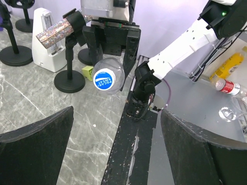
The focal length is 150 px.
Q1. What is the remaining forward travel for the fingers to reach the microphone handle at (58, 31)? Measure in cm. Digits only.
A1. 27.8

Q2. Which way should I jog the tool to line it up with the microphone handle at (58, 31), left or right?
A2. left

